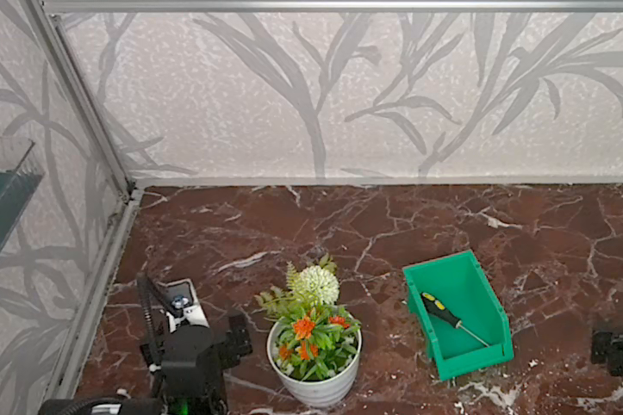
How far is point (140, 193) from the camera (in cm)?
124.5
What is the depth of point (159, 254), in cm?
113.0
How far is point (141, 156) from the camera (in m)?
1.226
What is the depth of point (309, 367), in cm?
83.7
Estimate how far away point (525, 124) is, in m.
1.188
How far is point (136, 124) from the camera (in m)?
1.166
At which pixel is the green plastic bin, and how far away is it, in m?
(456, 308), 1.053 m
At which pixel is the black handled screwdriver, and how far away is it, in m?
(437, 306), 1.030 m
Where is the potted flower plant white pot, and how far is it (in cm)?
(313, 344), 82.4 cm
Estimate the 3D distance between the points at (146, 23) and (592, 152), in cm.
83.2
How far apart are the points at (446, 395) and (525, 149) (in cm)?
52.0
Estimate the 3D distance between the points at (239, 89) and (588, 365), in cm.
74.7
